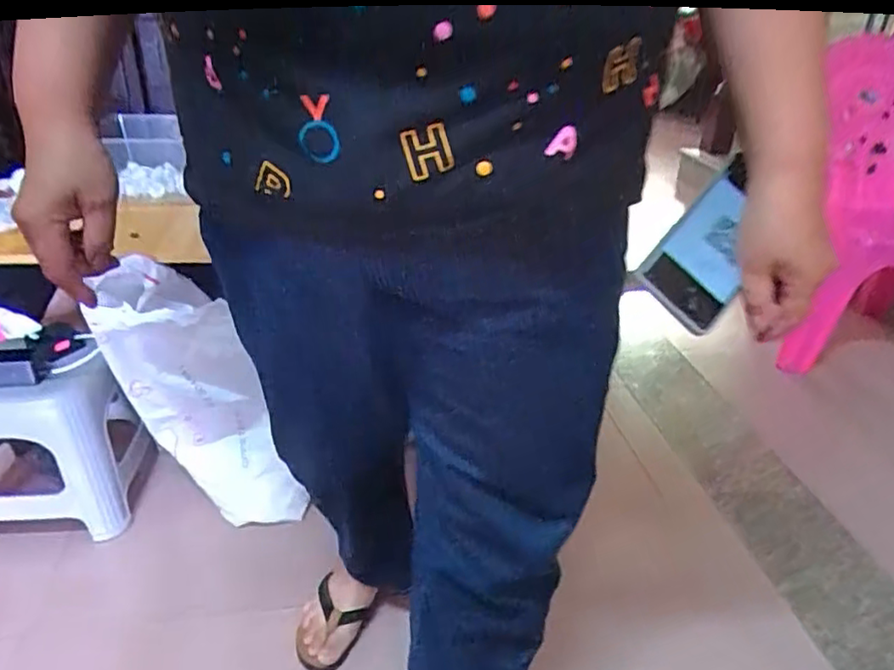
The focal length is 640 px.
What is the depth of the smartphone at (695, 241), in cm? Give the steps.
Edges: (743, 158), (630, 289)
Physical span across the line of sight ≈ 14.2 cm
Span in pixels = sqrt((743 - 630)^2 + (289 - 158)^2) = 173 px
Depth = focal length * physical span / span in pixels = 640 * 14.2 / 173 = 52.5 cm
